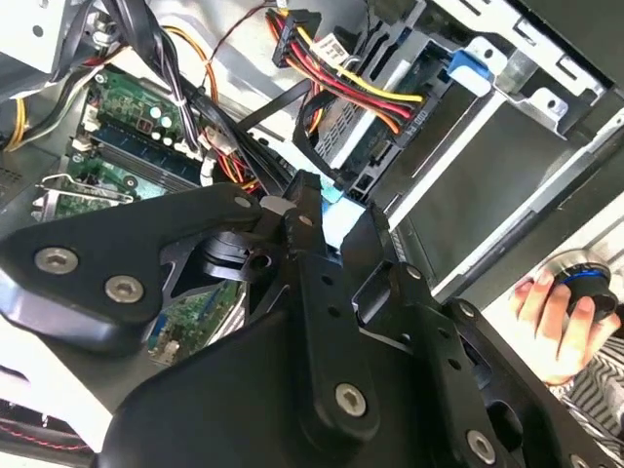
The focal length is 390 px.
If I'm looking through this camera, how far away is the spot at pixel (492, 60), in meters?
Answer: 0.144 meters
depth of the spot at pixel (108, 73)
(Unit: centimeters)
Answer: 27.6 centimeters
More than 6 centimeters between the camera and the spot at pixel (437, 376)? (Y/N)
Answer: Y
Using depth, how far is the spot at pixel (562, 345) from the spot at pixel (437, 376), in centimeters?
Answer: 38.6 centimeters
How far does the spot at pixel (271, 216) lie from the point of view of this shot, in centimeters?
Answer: 11.6 centimeters
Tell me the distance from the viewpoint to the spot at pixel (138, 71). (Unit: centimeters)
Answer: 28.4 centimeters
